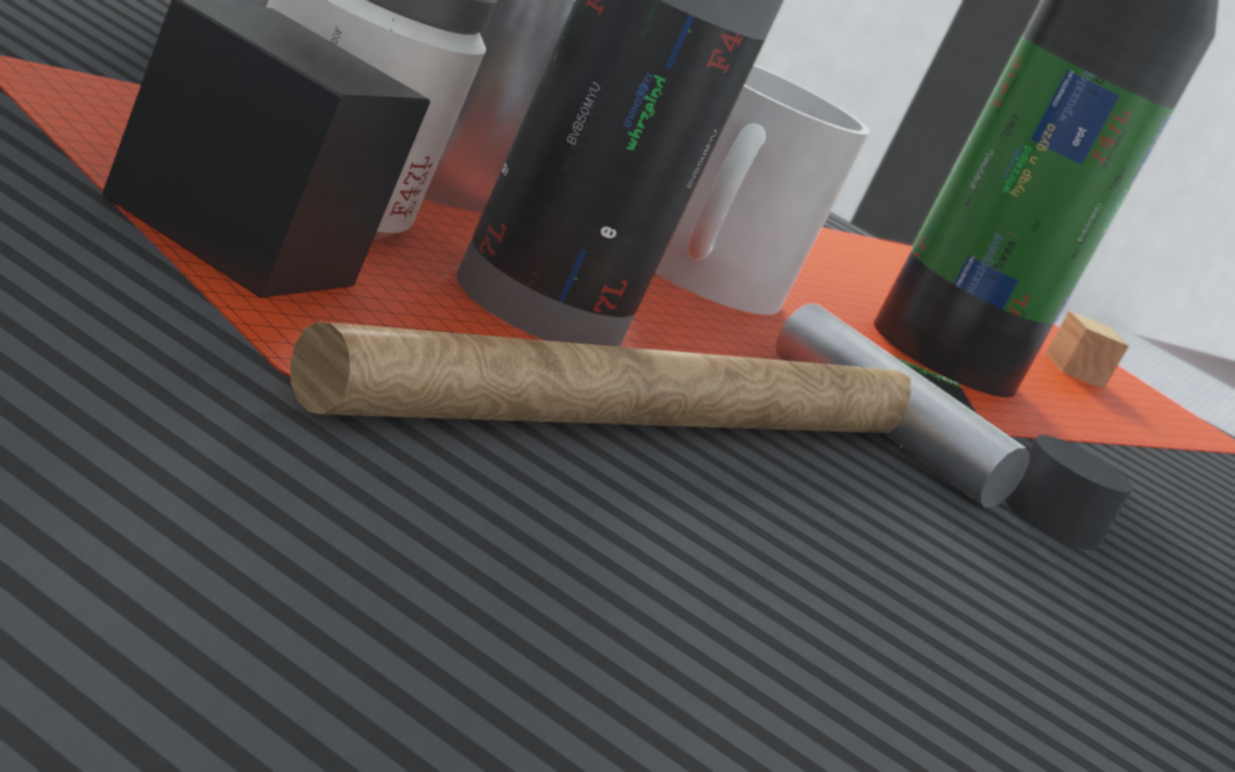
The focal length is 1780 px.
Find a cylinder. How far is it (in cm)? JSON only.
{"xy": [1069, 493], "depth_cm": 66.6}
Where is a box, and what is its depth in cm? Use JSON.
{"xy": [263, 148], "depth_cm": 53.3}
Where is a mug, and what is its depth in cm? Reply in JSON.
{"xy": [763, 195], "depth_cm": 75.0}
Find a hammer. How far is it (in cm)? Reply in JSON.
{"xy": [659, 389], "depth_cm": 56.5}
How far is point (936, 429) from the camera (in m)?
0.669
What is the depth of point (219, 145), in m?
0.540
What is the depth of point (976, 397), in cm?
81.4
